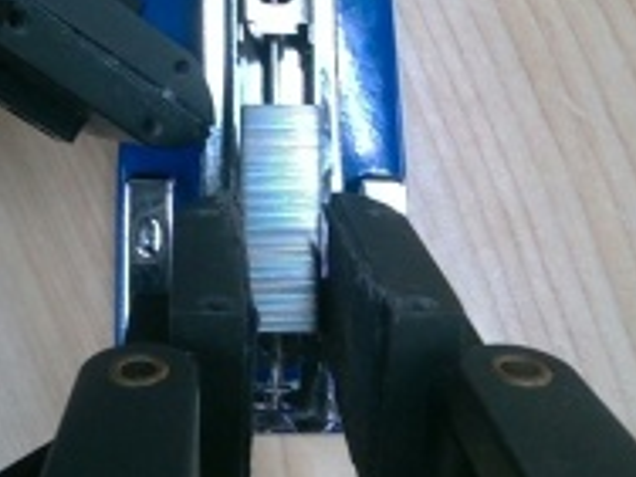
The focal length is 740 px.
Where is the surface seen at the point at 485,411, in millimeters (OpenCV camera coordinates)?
(14, 15, 67)

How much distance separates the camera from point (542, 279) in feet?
0.53

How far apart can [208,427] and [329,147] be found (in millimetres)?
53

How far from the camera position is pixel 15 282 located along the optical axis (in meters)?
0.14

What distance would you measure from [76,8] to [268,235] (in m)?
0.04

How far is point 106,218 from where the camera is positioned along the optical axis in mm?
147

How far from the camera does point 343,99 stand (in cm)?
14.4

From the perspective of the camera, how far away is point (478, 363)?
0.240ft

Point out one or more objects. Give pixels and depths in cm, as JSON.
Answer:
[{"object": "magazine channel", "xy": [275, 1], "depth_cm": 12.4}]

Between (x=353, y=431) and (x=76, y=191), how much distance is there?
88 millimetres

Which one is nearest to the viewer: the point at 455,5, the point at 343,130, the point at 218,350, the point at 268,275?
the point at 218,350

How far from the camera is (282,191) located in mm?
100

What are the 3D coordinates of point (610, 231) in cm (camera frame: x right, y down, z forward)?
(6.2, -0.2, 16.6)

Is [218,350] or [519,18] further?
[519,18]

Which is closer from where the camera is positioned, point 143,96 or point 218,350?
point 218,350

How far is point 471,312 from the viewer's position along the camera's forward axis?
0.16 m

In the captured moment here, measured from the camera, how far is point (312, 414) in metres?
0.11

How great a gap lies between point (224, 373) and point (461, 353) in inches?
0.92
